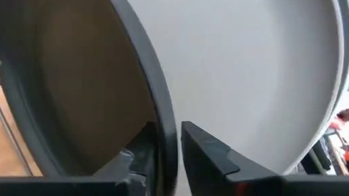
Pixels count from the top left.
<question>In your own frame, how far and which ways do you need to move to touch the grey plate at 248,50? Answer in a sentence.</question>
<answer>The end effector reaches the grey plate at 248,50 with its fingertips after moving 6.0 cm right, 3.1 cm up and 5.8 cm forward.</answer>
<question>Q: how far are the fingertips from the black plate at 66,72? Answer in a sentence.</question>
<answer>Right now, the black plate at 66,72 is 9.2 cm from the gripper tips.</answer>
